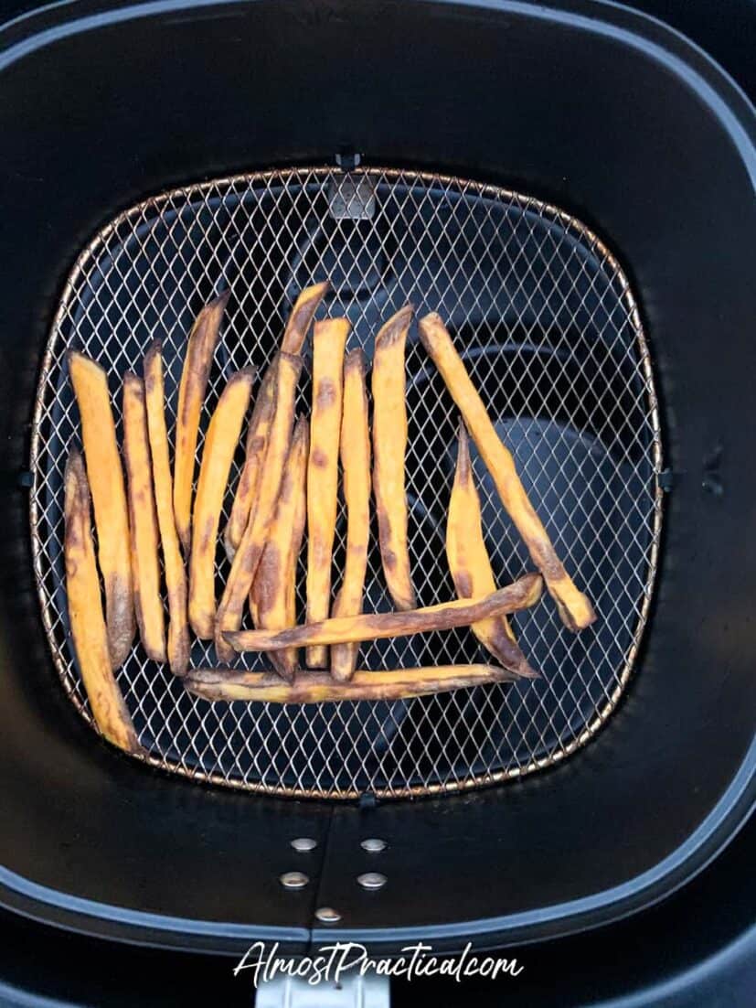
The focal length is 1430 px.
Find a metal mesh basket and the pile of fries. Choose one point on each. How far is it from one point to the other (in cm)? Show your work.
Metal mesh basket: at (526, 380), depth ≈ 48.6 cm
Pile of fries: at (282, 521), depth ≈ 43.4 cm
Offset in the image plane ≈ 9.2 cm
Depth offset = 48.6 − 43.4 = 5.2 cm
Straight-line distance = √(offset in the image plane² + depth offset²) = √(9.2² + 5.2²) = 10.6 cm
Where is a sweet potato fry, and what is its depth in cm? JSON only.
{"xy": [324, 466], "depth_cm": 43.4}
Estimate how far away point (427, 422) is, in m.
0.481
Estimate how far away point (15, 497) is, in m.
0.468
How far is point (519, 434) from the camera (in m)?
0.484
